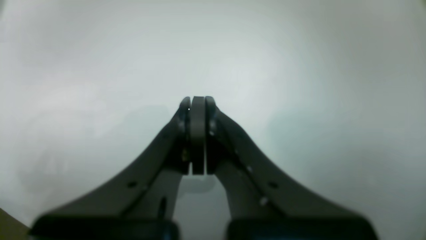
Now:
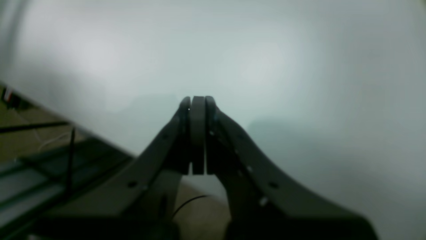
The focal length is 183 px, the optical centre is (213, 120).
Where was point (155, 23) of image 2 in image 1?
[94, 137]
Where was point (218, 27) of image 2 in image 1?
[149, 135]
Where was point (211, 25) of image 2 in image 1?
[143, 134]
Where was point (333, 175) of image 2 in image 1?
out of view
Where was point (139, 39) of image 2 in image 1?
[82, 152]
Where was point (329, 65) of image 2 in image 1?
hidden
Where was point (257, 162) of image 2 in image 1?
on the gripper
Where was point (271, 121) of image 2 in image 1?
[208, 208]
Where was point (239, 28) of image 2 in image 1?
hidden
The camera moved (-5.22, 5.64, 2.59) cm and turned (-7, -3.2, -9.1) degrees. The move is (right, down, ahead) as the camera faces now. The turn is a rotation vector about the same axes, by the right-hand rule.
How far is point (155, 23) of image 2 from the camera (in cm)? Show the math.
Match in image 1: (94, 137)
Lens distortion: small
With the camera's turn undone = (94, 137) rotated by (7, 3.2, 9.1) degrees = (108, 97)
Shift in y = 97 - 23 = 74 px
Pixels from centre = 97 - 120 = -23 px
Depth = (focal length * move down - pixels from centre * move ahead) / shift = (183 * 5.64 - (-23) * 2.59) / 74 = (1032.12 - (-59.57)) / 74 = 1091.69 / 74 = 14.8 cm
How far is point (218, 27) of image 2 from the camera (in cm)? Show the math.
Match in image 1: (149, 135)
Lens distortion: small
With the camera's turn undone = (149, 135) rotated by (7, 3.2, 9.1) degrees = (160, 103)
Shift in y = 103 - 27 = 76 px
Pixels from centre = 103 - 120 = -17 px
Depth = (focal length * move down - pixels from centre * move ahead) / shift = (183 * 5.64 - (-17) * 2.59) / 76 = (1032.12 - (-44.03)) / 76 = 1076.15 / 76 = 14.2 cm
